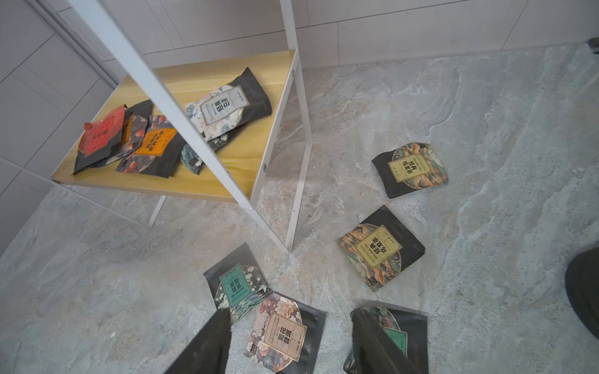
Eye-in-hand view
Is it the teal-labelled bag at (236, 288) or the pink-labelled bag at (285, 333) that's closer to the gripper fingers?
pink-labelled bag
